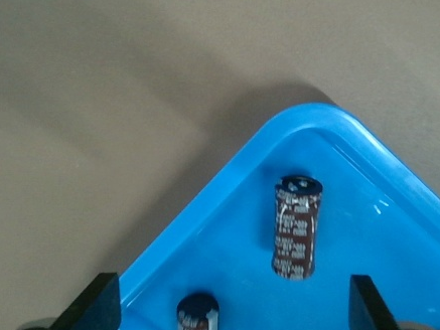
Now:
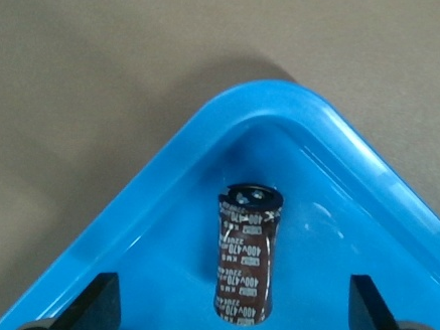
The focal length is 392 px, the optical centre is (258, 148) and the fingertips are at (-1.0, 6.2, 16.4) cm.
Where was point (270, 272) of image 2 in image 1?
[313, 240]
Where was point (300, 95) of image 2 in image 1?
[335, 113]
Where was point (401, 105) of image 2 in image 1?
[410, 113]
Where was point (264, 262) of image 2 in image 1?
[309, 233]
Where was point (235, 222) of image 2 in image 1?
[288, 204]
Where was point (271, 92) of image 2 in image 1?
[313, 111]
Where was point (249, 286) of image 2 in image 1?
[299, 250]
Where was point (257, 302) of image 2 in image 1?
[304, 262]
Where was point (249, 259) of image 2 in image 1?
[299, 231]
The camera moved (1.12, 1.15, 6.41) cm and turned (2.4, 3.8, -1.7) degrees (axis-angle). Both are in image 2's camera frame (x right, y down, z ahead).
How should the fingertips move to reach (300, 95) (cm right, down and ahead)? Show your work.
Match in image 1: (335, 113)
Lens distortion: small
Without the rotation = (335, 113) rotated by (-2.4, -3.8, 1.7) degrees = (309, 132)
Parallax in y = 132 − 95 = 37 px
Pixels from centre = 132 − 148 = -16 px
Depth = (focal length × move down − pixels from centre × move ahead) / parallax = (392 × 1.15 − (-16) × 6.41) / 37 = (450.8 − (-102.56)) / 37 = 553.36 / 37 = 15.0 cm
Right of the camera = (x − centre x) × depth / focal length = (300 − 258) × 15.0 / 392 = 1.6 cm
Down from the camera = (y − centre y) × depth / focal length = (95 − 148) × 15.0 / 392 = -2.0 cm
Offset = (right, down, depth) − fingertips = (1.6, -2.0, 15.0) − (-1.0, 6.2, 16.4) = (2.6, -8.2, -1.4) cm
Between the fingers? no
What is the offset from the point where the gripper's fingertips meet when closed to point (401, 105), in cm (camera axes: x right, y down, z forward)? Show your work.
Match in image 1: (410, 113)
Lens distortion: small
Without the rotation = (410, 113) rotated by (-2.4, -3.8, 1.7) degrees = (381, 134)
Parallax in y = 134 − 105 = 29 px
Pixels from centre = 134 − 148 = -14 px
Depth = (focal length × move down − pixels from centre × move ahead) / parallax = (392 × 1.15 − (-14) × 6.41) / 29 = (450.8 − (-89.74)) / 29 = 540.54 / 29 = 18.6 cm
Right of the camera = (x − centre x) × depth / focal length = (401 − 258) × 18.6 / 392 = 6.8 cm
Down from the camera = (y − centre y) × depth / focal length = (105 − 148) × 18.6 / 392 = -2.0 cm
Offset = (right, down, depth) − fingertips = (6.8, -2.0, 18.6) − (-1.0, 6.2, 16.4) = (7.8, -8.2, 2.2) cm
Between the fingers? no
